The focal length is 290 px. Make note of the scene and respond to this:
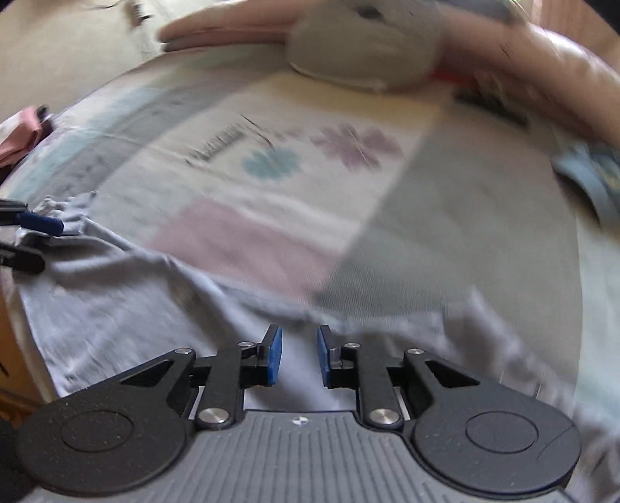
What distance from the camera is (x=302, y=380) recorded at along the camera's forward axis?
173 millimetres

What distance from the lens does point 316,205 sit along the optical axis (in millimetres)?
271

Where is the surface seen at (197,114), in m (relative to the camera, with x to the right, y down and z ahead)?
(-0.173, -0.258, 0.420)

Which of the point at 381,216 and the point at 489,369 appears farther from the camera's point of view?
the point at 381,216

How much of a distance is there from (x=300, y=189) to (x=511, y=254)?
0.725ft

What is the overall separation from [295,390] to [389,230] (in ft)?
0.51

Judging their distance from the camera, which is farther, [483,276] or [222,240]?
[222,240]

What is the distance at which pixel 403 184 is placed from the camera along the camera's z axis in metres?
0.28

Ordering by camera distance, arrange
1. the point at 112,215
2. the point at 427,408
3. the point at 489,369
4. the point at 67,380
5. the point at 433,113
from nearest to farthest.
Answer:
1. the point at 427,408
2. the point at 489,369
3. the point at 67,380
4. the point at 112,215
5. the point at 433,113

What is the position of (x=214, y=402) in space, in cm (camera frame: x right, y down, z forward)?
(-2.1, 3.3, 6.3)

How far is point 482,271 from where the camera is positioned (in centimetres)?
21.2

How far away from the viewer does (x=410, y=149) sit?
1.048ft

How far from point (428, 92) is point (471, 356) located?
49.2 centimetres

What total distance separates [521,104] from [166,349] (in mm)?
791

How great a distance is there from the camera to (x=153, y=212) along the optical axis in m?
0.28

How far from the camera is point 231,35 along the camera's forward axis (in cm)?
75.1

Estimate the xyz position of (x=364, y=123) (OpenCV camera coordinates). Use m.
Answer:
(0.091, -0.200, 0.364)

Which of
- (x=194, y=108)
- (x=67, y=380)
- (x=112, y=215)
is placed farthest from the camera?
(x=194, y=108)

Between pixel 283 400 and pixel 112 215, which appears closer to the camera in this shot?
pixel 283 400

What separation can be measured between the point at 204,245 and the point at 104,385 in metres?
0.20

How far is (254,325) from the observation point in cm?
19.5

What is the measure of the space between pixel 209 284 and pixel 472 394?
0.19m

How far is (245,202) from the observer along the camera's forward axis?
28.0 cm
